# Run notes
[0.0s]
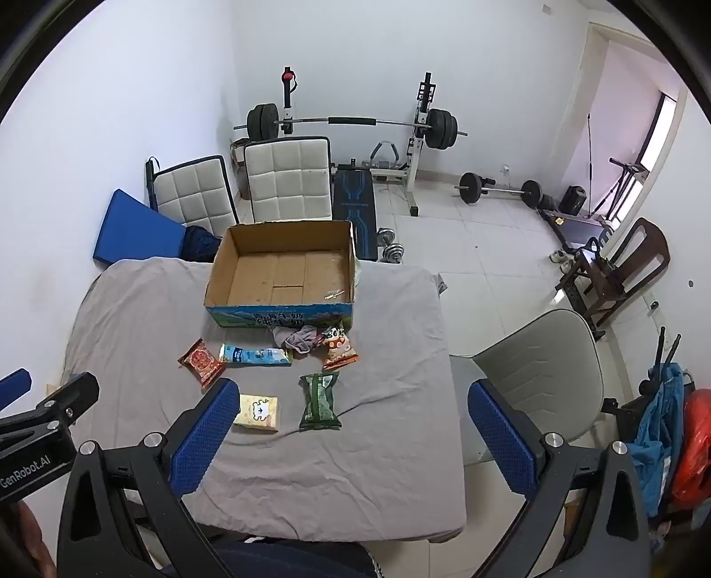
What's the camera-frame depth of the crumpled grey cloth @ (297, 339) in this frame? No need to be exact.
0.51 m.
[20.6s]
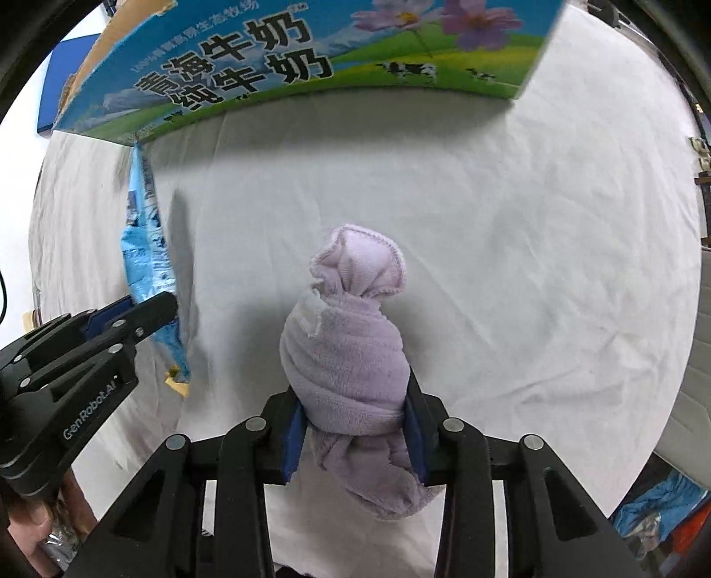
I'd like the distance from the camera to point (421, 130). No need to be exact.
0.15 m.
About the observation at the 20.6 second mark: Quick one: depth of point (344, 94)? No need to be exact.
0.16 m.
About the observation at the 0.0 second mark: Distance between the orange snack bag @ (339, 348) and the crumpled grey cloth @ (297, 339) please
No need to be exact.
0.08 m.
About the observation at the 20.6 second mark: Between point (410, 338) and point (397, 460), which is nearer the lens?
Point (397, 460).
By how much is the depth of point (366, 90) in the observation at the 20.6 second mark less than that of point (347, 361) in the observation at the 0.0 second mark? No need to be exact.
0.36 m.
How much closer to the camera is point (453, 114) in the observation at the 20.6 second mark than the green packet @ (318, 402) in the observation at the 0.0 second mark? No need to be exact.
0.29 m.
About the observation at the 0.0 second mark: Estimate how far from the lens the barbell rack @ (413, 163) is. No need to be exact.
1.72 m.
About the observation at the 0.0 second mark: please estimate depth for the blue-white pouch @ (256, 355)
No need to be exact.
0.50 m.
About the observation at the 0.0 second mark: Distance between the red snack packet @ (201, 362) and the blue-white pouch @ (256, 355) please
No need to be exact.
0.12 m.
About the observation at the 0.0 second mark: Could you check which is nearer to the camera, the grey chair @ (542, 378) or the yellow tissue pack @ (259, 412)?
The yellow tissue pack.
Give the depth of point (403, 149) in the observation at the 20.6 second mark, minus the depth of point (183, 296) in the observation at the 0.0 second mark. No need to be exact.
-0.41 m.
